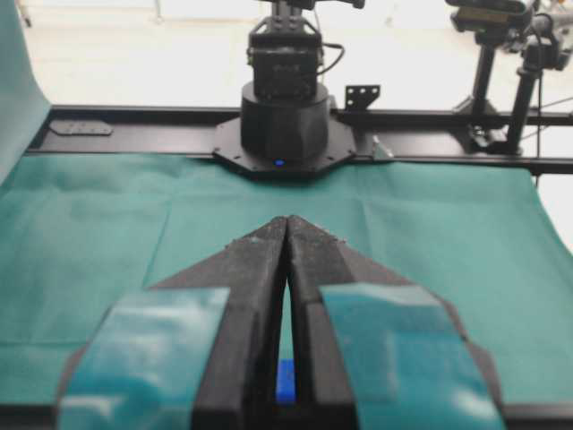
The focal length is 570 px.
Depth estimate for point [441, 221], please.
About 68.1 cm
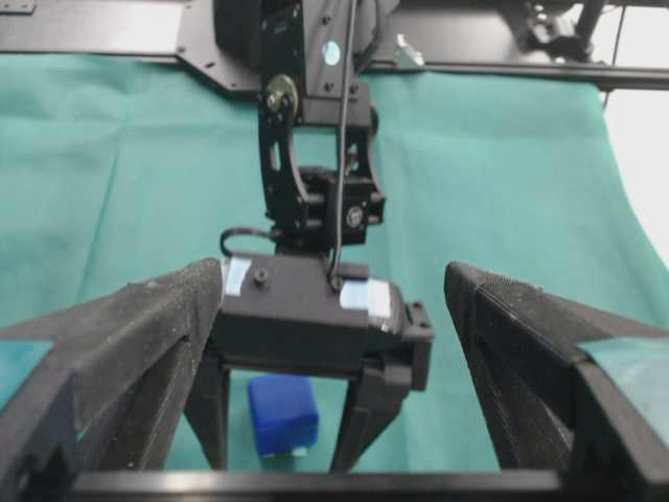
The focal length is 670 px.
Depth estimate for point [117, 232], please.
About 54.1 cm
